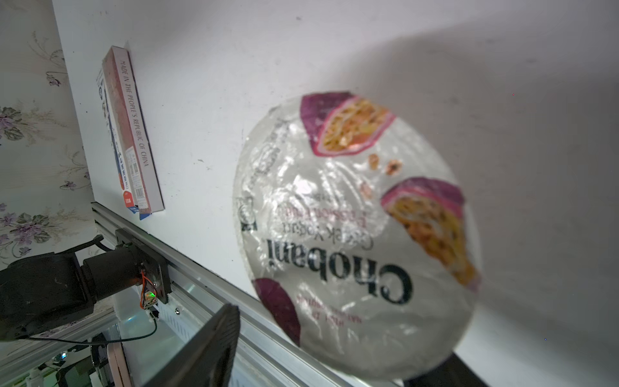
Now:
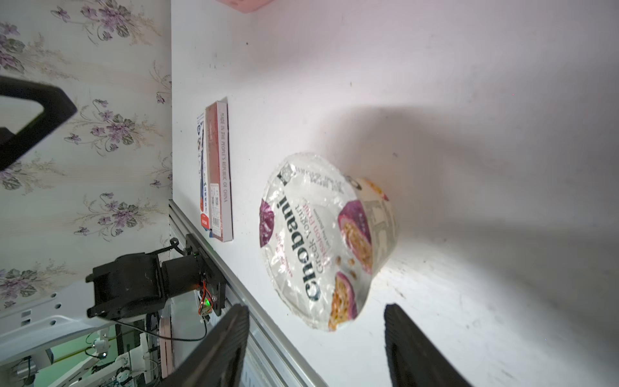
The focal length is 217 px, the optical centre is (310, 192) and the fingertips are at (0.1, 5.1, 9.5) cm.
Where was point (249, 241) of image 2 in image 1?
[183, 202]
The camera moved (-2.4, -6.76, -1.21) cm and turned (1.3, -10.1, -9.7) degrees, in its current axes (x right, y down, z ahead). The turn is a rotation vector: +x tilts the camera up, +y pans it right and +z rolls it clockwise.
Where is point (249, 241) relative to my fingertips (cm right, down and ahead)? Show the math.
Same point in image 1: (183, 202)
Lens distortion: small
Without the rotation = (183, 202) rotated by (-1.3, 10.1, 9.7) degrees = (230, 189)
Parallax in y = 189 − 241 = -52 px
Pixels from centre = 189 − 192 = -3 px
Depth = (focal length × move down − pixels from centre × move ahead) / parallax = (217 × (-6.76) − (-3) × (-1.21)) / (-52) = (-1466.92 − 3.63) / (-52) = -1470.55 / (-52) = 28.3 cm
Right of the camera ≈ -8.0 cm
Down from the camera ≈ 5.9 cm
Offset = (right, down, depth) − fingertips = (-8.0, 5.9, 28.3) − (0.1, 5.1, 9.5) = (-8.1, 0.8, 18.8) cm
Between the fingers? no
